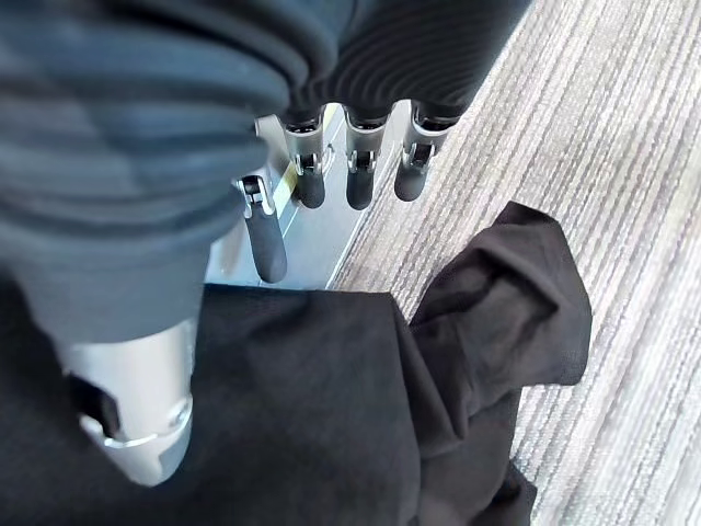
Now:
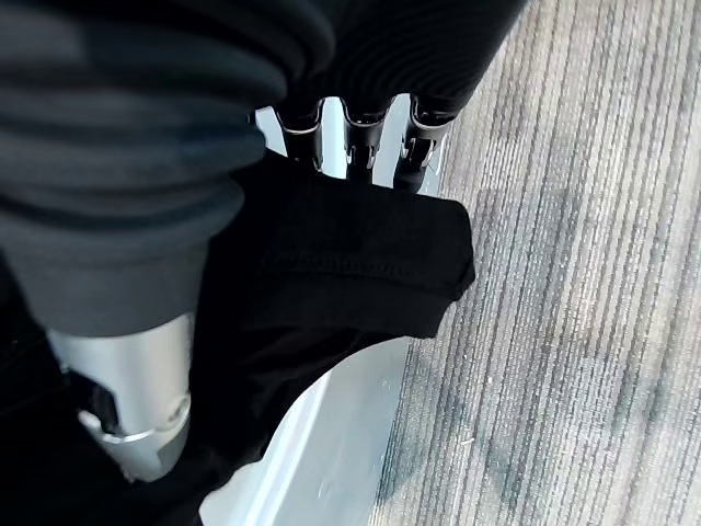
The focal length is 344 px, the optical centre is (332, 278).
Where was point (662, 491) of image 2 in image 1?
out of view
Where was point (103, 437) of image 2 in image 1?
on the gripper
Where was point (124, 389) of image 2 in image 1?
on the gripper
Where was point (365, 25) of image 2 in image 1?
on the gripper
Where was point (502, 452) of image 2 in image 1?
out of view
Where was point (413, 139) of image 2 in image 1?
on the gripper
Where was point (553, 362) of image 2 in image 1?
out of view
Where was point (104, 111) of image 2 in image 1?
on the gripper
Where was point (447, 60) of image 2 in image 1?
on the gripper
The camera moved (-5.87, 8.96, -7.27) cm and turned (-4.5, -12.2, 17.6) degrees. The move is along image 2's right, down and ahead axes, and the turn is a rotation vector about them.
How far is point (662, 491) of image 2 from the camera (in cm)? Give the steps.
Match in image 1: out of view, so can't triangulate
Depth ≈ 27.9 cm
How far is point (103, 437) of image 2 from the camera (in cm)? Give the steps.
Match in image 1: it moves with the camera, so can't triangulate
Depth ≈ 7.0 cm
